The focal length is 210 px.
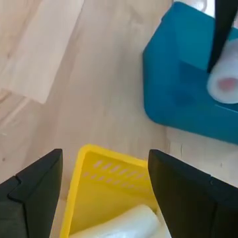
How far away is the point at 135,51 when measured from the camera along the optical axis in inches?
11.13

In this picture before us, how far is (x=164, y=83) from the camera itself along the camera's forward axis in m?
0.217

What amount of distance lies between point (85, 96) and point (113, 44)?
3.56 inches

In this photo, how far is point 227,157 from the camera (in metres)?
0.284

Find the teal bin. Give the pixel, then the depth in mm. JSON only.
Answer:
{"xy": [190, 93], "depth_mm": 196}

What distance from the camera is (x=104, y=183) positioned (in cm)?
18.3

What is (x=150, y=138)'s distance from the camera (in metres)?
0.239

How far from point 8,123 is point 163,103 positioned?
14.7 centimetres

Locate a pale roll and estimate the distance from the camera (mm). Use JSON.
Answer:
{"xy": [121, 223], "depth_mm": 162}

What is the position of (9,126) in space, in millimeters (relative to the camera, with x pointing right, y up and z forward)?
(-94, -6, 172)

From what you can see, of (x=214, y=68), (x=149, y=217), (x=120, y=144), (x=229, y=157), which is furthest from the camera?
(x=229, y=157)

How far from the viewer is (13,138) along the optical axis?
17.0 centimetres

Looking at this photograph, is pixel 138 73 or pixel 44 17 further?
pixel 138 73

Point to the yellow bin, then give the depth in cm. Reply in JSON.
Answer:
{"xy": [98, 178], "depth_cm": 17.6}

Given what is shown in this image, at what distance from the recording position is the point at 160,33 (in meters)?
0.248

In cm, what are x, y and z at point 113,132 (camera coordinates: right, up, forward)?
(-0.6, -1.3, 22.0)

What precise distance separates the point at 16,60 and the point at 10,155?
9.5 cm

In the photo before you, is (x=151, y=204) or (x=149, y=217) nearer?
(x=149, y=217)

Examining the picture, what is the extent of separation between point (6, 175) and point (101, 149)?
8.2 centimetres

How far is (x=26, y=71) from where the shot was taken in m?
0.200
